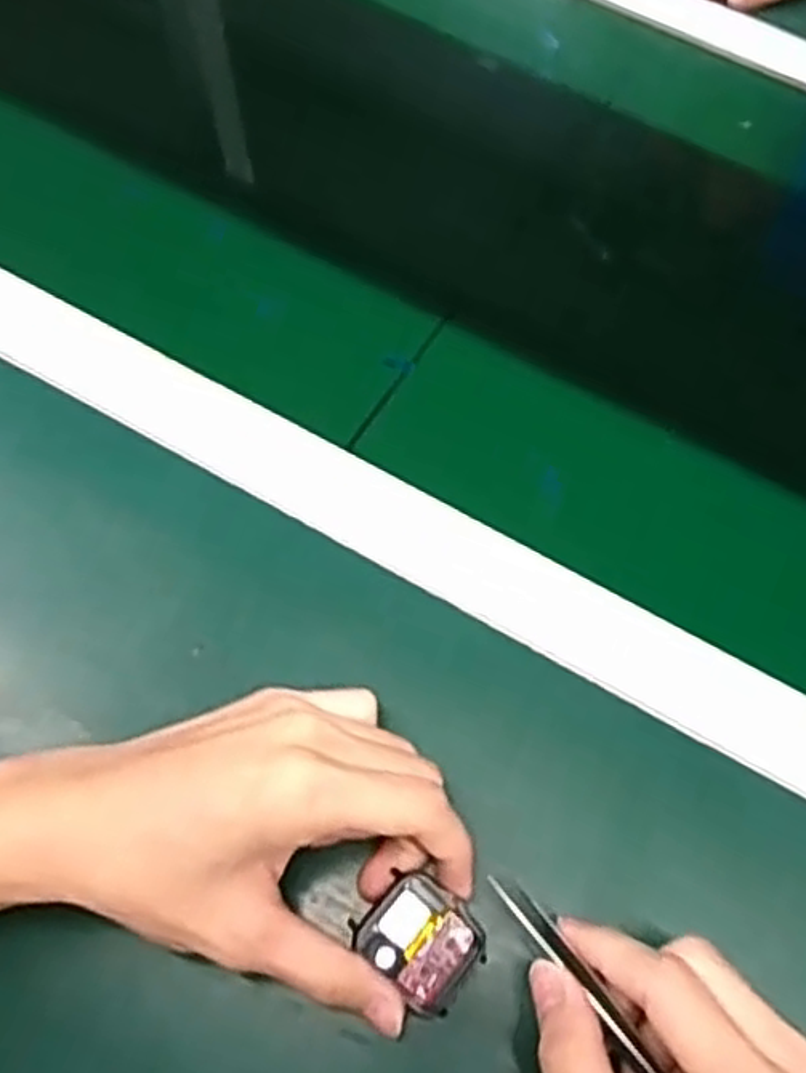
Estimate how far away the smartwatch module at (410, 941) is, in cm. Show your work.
Edges: (379, 896), (461, 985)
Physical size ≈ 4.5 cm
Size in pixels = √((461 − 379)² + (985 − 896)²) = 121 px
Focal length ≈ 950 px
Distance from the camera = focal length × physical size ÷ size in pixels = 950 × 4.5 ÷ 121 = 35.3 cm
